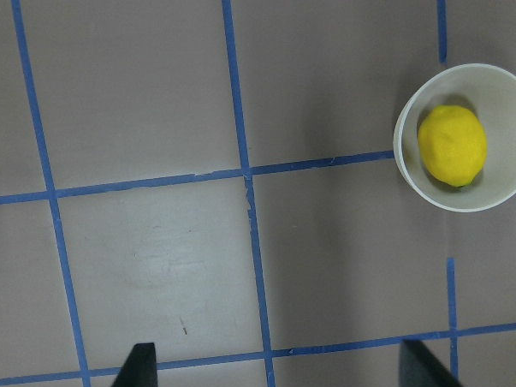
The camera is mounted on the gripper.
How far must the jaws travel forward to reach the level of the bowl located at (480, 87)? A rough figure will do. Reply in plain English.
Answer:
Along the gripper's pointing direction, the bowl located at (480, 87) lies ahead of the fingertips by 30 cm.
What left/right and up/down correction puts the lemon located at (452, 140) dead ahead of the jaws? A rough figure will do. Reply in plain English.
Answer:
Depth aside, aligning with the lemon located at (452, 140) needs a move of 20 cm right and 10 cm up.
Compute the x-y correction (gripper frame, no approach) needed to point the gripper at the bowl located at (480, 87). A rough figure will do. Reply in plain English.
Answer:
You point straight at the bowl located at (480, 87) after moving 25 cm right and 16 cm up.
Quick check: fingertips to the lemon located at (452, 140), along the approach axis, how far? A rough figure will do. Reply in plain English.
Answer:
The lemon located at (452, 140) lies ahead of the gripper tips, along the gripper axis, by 27 cm.
